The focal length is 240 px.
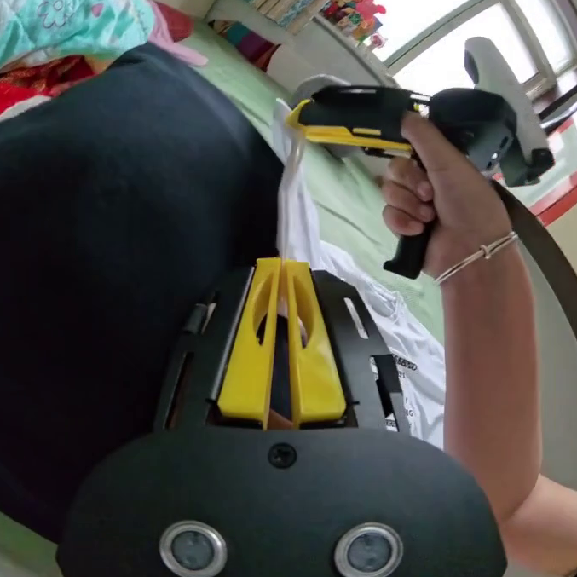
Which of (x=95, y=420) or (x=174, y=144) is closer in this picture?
(x=95, y=420)

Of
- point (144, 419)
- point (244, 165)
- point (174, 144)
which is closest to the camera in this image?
point (144, 419)

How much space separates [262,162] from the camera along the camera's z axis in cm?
25.6

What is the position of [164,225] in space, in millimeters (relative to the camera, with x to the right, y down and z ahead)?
(-78, -39, 136)

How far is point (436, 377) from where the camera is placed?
1.931 ft

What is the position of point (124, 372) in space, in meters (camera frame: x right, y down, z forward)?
(-0.087, 0.046, 0.106)

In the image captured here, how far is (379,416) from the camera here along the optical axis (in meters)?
0.062

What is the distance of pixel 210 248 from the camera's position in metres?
0.173

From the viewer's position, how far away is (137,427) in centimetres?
10.5

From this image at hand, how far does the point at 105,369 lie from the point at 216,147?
0.635 feet

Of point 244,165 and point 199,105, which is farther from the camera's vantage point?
point 244,165

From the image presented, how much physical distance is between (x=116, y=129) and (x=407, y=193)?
0.657ft

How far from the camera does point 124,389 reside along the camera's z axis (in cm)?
10.4

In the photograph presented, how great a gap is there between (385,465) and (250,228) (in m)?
0.214

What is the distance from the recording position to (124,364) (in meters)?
0.107

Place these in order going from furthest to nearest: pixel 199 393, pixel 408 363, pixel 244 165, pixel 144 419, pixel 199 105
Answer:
pixel 408 363
pixel 244 165
pixel 199 105
pixel 144 419
pixel 199 393

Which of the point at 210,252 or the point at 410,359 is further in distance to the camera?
the point at 410,359

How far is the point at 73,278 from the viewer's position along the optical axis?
89 mm

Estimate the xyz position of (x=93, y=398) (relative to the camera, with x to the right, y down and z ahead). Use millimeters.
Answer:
(-99, 58, 90)

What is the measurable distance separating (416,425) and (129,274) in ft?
2.147

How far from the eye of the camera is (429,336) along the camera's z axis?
2.318 ft

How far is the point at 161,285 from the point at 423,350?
73.7cm

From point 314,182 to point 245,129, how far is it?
0.534 metres
